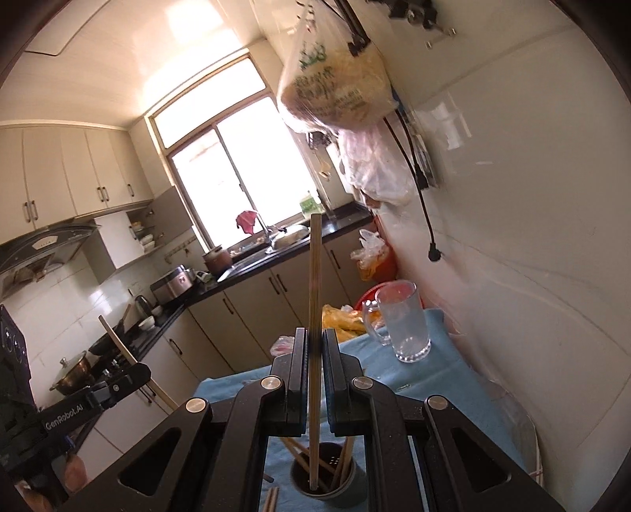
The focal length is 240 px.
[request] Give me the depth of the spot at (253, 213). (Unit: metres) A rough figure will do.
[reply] about 1.79 m
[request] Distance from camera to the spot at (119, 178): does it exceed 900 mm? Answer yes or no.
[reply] yes
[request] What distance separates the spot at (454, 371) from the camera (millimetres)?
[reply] about 355 mm
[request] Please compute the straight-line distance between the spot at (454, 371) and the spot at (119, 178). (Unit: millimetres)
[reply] about 2326 mm
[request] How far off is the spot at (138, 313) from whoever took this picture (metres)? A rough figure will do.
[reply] about 1.61 m
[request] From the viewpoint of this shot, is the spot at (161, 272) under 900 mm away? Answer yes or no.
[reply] no
